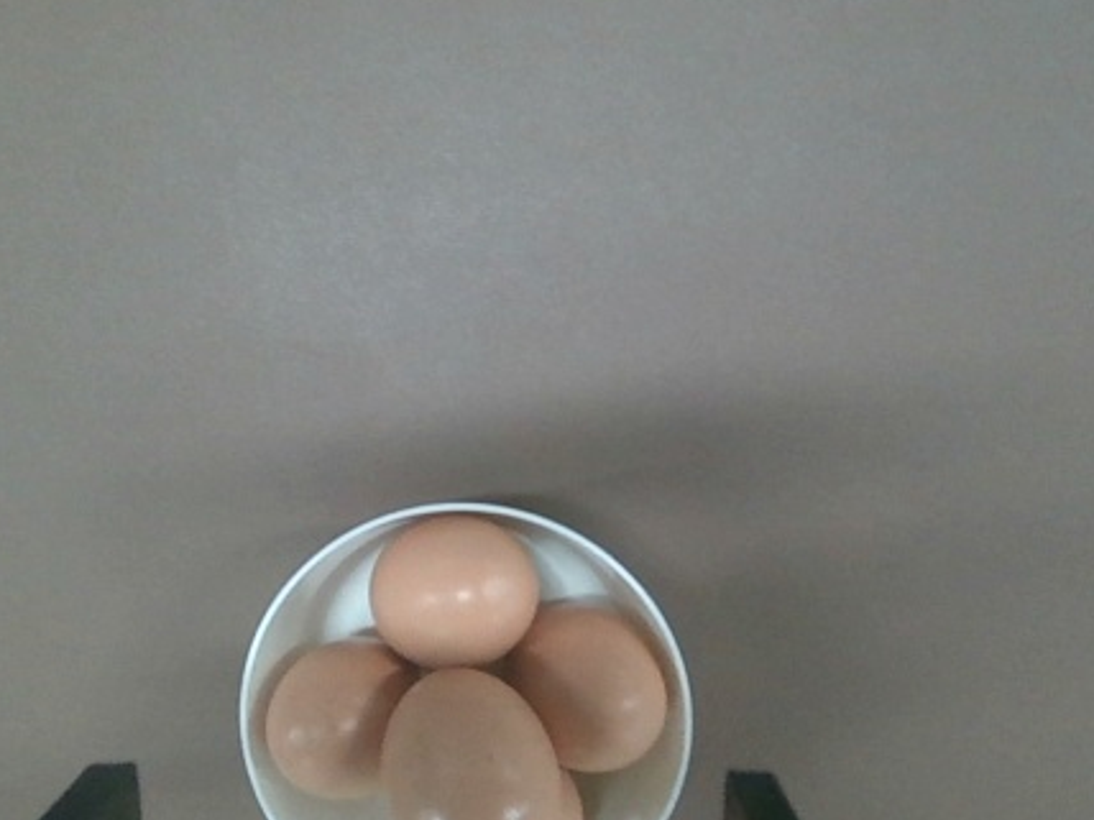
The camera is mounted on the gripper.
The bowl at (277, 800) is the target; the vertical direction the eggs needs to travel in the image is down.
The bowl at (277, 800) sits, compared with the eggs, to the left in the photo.
